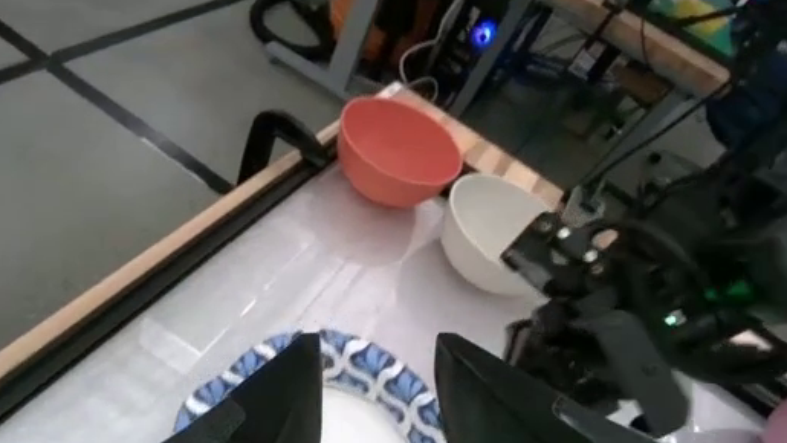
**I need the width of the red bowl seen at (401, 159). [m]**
approximately 0.146 m

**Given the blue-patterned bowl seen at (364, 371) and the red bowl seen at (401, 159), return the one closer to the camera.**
the blue-patterned bowl

